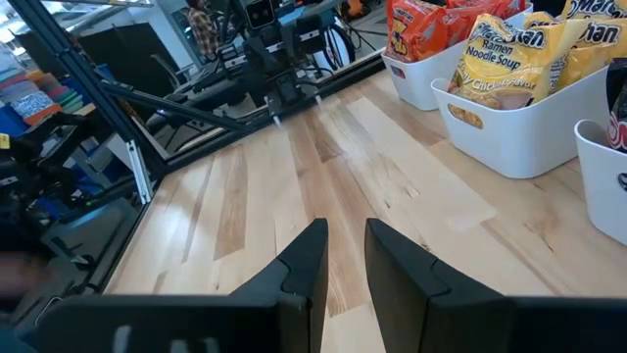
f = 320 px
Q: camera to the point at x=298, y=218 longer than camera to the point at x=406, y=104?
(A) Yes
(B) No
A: (B)
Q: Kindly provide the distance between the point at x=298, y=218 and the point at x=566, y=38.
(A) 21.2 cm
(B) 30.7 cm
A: (B)
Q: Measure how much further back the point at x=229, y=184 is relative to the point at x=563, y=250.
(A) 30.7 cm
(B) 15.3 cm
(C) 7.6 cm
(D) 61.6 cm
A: (A)
